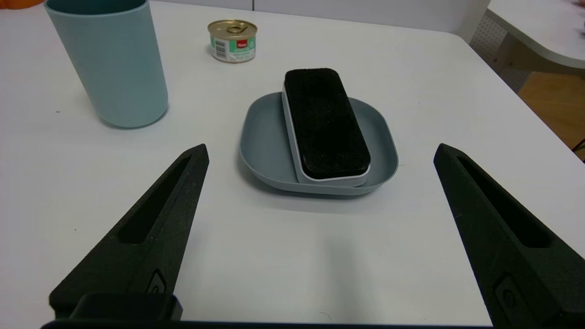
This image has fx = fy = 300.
Would you say the spot at pixel (x=413, y=72) is behind the spot at pixel (x=349, y=273), depth-wise, from the camera's view?

Yes.

Is the spot at pixel (x=98, y=230) nearer the camera than the spot at pixel (x=163, y=37) is?

Yes.

From the camera's point of view, is the spot at pixel (x=146, y=278) more than 14 cm away?

No.

When you look at this picture and think about how far things are from the camera, which would you say is nearer, the spot at pixel (x=356, y=190) or the spot at pixel (x=194, y=315)?

The spot at pixel (x=194, y=315).

Estimate, in the real 3D scene, the distance from the spot at pixel (x=98, y=230) to the spot at pixel (x=413, y=72). Use cm.

43.2 cm.

